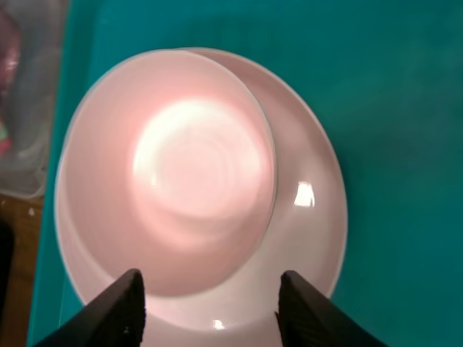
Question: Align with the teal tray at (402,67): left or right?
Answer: From what I can see, right.

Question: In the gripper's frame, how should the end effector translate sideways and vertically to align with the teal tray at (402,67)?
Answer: Go 9.9 centimeters right and 5.4 centimeters up.

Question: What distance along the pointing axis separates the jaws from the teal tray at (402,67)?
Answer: Roughly 9.8 centimeters.

